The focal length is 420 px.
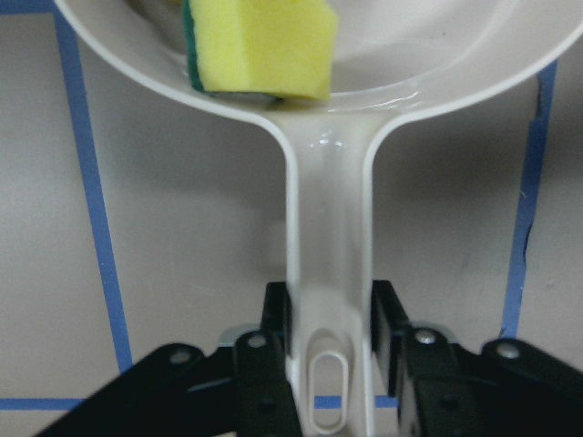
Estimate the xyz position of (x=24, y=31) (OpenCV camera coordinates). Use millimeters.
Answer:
(-139, -95, 214)

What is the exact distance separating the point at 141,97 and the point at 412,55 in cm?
13.7

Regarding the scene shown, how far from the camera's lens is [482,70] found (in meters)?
0.164

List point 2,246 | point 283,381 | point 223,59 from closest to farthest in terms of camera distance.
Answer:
point 283,381 → point 223,59 → point 2,246

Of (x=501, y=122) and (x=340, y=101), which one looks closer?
(x=340, y=101)

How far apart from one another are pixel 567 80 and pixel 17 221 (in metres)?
0.306

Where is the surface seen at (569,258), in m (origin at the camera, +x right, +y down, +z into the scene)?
(0.154, 0.023, 0.236)

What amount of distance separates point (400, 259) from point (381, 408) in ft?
0.298

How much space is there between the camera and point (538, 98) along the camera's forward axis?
218 millimetres

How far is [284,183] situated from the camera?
0.744ft

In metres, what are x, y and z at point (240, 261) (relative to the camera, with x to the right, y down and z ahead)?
(-0.031, 0.025, 0.238)

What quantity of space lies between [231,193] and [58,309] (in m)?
0.126

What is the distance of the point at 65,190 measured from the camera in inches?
9.16

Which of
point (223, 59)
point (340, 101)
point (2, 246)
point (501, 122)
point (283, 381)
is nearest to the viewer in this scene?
point (283, 381)

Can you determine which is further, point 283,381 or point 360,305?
point 360,305

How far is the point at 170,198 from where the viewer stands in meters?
0.232

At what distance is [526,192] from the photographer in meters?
0.229

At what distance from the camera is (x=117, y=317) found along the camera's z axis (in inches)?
9.81

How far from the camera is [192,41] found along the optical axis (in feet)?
0.499

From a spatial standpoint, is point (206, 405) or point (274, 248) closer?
point (206, 405)

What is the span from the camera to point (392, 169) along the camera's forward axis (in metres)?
0.226

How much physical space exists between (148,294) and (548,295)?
23.1 centimetres

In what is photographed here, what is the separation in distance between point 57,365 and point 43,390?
0.021 metres
